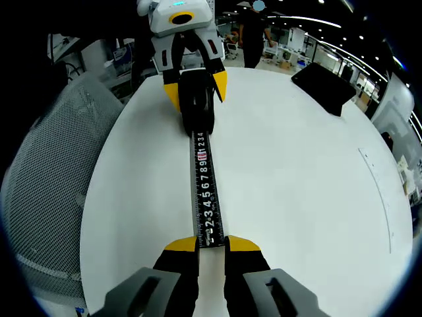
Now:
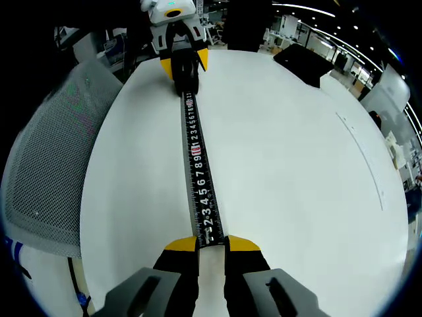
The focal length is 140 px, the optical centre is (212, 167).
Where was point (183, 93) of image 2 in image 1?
[193, 133]
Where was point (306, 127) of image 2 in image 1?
[332, 177]
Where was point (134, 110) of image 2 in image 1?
[132, 149]
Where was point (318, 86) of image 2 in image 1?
[339, 115]
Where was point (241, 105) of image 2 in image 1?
[265, 152]
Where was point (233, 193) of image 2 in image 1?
hidden
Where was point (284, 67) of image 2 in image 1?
[303, 90]
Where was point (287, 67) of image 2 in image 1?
[307, 91]
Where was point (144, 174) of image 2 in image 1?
[147, 245]
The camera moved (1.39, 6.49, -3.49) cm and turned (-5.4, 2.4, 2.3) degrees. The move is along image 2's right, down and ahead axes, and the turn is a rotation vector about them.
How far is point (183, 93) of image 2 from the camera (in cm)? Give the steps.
In image 1: (193, 133)
Lens distortion: too large to triangulate
Estimated depth ≈ 22.8 cm
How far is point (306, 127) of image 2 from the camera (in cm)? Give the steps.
In image 1: (332, 177)
Lens distortion: too large to triangulate
Estimated depth ≈ 20.2 cm
